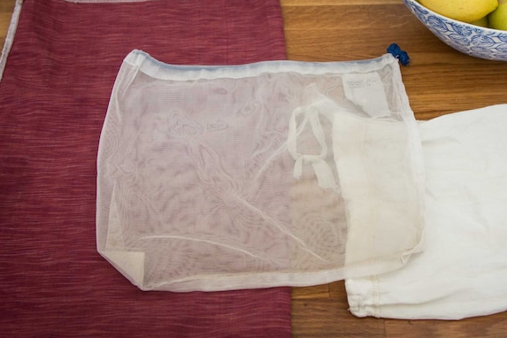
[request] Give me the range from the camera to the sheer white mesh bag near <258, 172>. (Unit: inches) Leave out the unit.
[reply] 35.4
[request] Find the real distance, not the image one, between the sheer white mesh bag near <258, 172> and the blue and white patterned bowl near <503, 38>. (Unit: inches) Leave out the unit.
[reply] 11.1
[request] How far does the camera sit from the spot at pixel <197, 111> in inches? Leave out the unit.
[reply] 37.2
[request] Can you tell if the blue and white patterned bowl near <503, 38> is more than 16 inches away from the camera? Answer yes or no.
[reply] Yes
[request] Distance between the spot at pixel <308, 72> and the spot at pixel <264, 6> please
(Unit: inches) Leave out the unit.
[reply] 5.0
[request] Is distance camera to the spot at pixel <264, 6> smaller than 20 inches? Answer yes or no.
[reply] No
